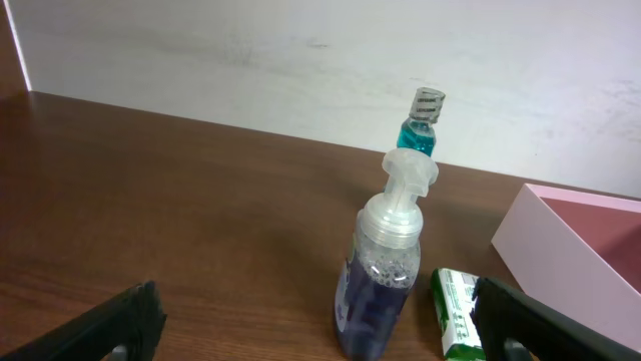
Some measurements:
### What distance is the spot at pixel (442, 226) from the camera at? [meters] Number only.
0.442

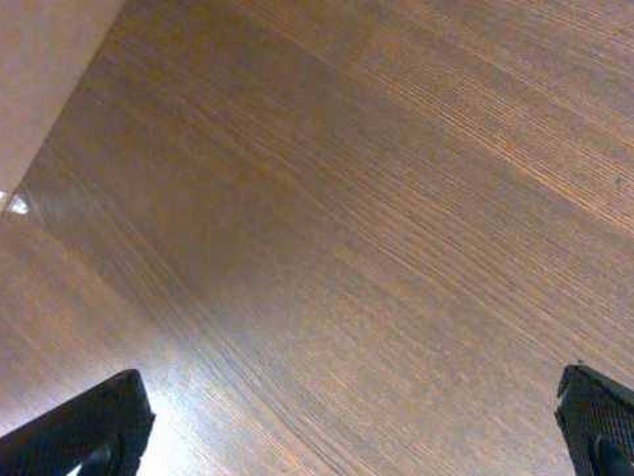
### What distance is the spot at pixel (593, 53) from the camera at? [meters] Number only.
0.301

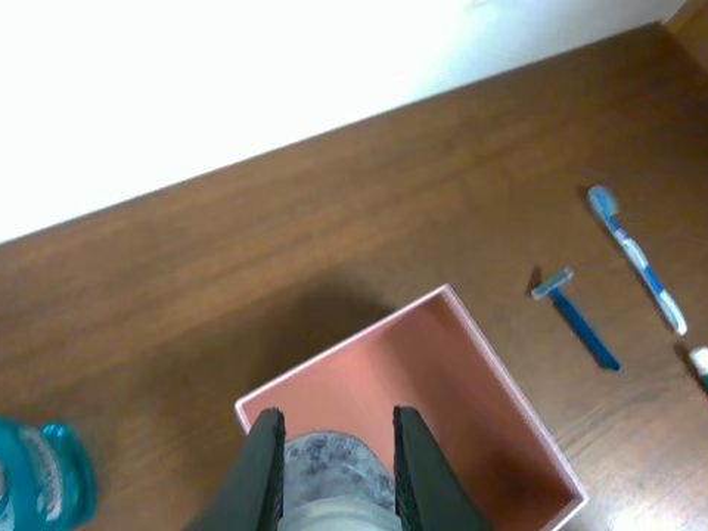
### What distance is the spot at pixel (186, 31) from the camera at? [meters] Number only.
0.344

